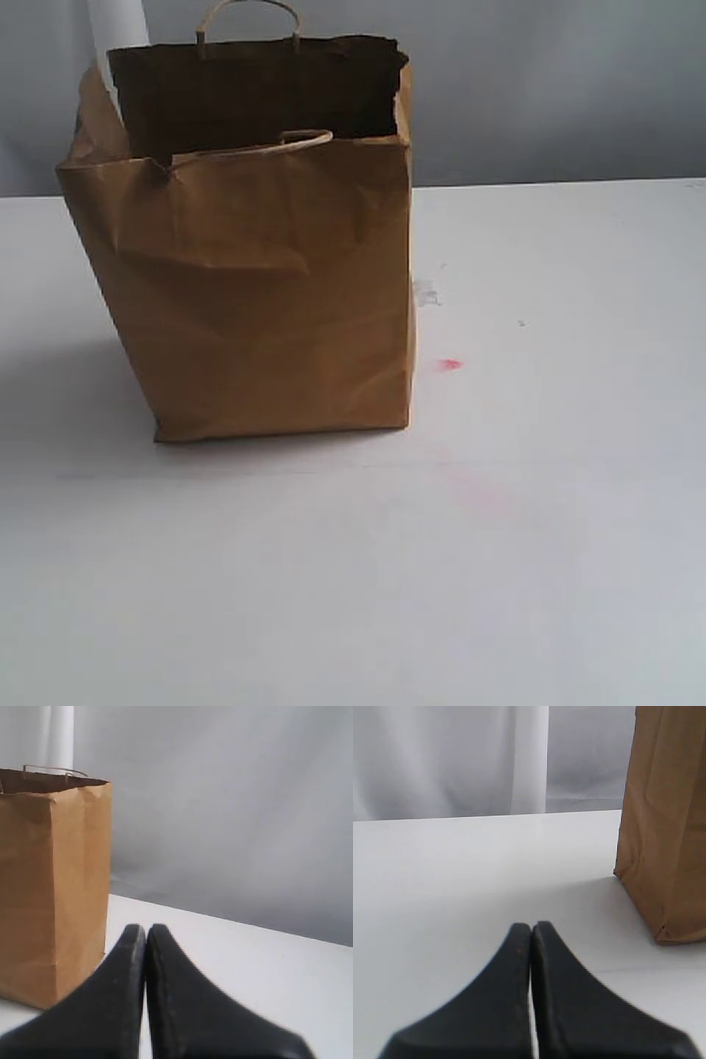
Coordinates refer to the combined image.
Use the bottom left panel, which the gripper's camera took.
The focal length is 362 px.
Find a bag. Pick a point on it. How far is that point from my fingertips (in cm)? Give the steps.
Where the fingertips would meet: pixel (145, 970), depth ≈ 12.0 cm
Bag: pixel (9, 868), depth ≈ 39.9 cm
Forward = object depth - fingertip depth = 39.9 - 12.0 = 27.9 cm
Right of the fingertips ≈ -14.5 cm
Down from the fingertips ≈ -3.3 cm
Total distance = √(forward² + right² + down²) = √(27.9² + (-14.5)² + (-3.3)²) = 31.6 cm
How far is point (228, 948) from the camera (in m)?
0.645
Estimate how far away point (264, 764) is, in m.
0.729
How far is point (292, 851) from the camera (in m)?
0.762
